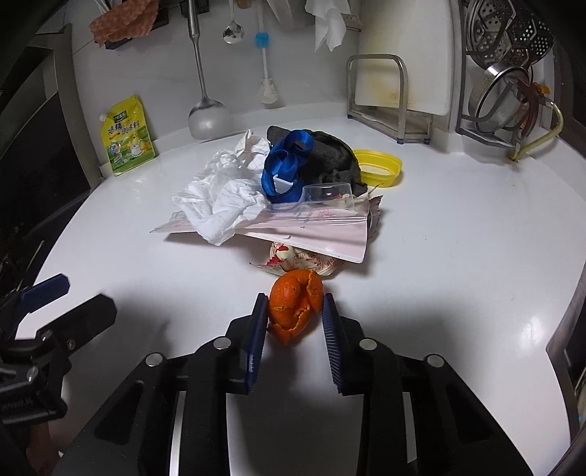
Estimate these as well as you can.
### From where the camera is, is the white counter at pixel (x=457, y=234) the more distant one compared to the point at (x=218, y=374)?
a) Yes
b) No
a

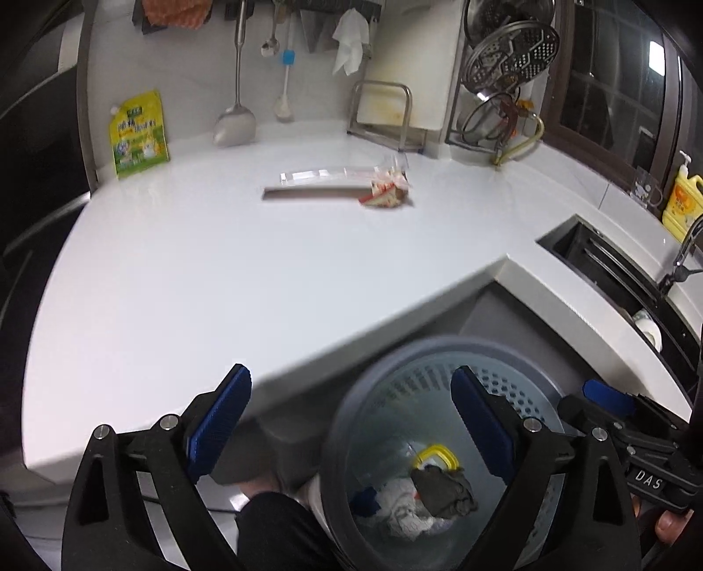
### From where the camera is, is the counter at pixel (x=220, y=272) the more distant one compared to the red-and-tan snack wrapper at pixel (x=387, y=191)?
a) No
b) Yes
a

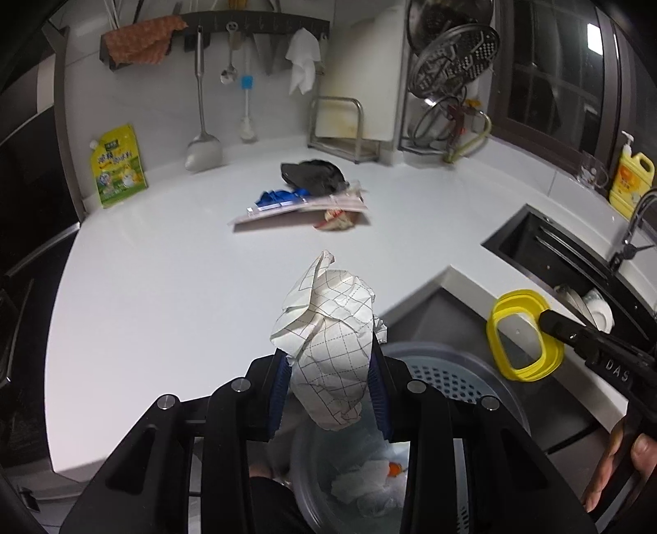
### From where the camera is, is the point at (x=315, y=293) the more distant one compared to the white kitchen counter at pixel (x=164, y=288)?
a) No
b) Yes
a

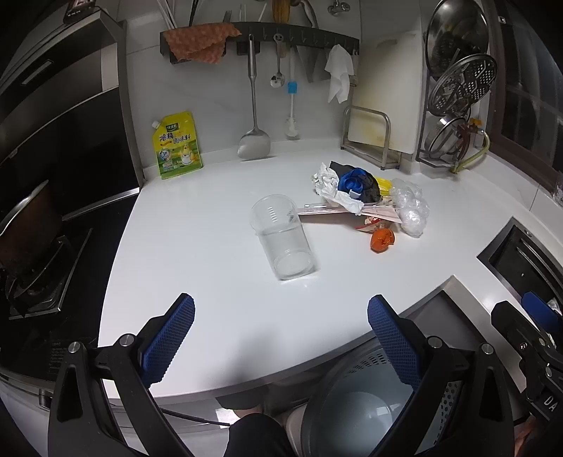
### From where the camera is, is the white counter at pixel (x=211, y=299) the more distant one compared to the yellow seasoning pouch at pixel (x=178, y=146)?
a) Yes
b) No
b

